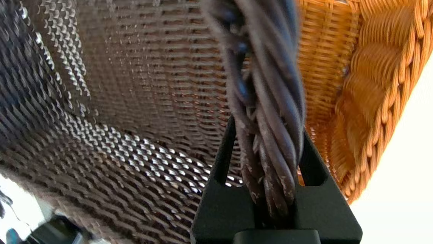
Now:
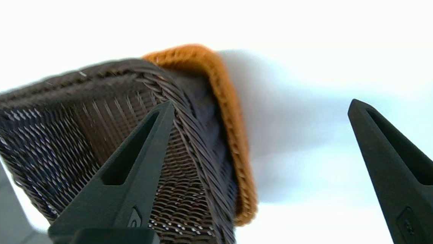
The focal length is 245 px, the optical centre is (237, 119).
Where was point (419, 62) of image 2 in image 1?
out of view
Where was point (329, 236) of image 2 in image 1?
[393, 227]
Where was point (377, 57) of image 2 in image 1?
out of view
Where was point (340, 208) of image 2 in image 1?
[428, 204]
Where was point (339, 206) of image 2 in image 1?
[427, 202]
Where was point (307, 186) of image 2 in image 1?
[398, 167]
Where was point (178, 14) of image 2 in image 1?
out of view
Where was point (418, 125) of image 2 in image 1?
out of view
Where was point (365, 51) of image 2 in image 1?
out of view
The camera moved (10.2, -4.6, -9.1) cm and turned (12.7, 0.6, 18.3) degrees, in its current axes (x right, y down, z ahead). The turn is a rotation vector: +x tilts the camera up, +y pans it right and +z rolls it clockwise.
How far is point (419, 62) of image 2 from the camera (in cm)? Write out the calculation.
Same point in image 1: out of view, so can't triangulate
Depth ≈ 28.4 cm
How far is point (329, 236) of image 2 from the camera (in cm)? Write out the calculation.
Same point in image 1: (393, 227)
Lens distortion: small
Without the rotation = (393, 227) rotated by (-12.7, -0.6, -18.3) degrees = (444, 234)
Parallax in x = 444 − 329 = 115 px
Pixels from centre = 444 − 237 = 207 px
Depth = (focal length × move right − pixels from centre × move ahead) / parallax = (245 × 10.2 − 207 × (-9.1)) / 115 = (2499 − (-1883.7)) / 115 = 4382.7 / 115 = 38.1 cm
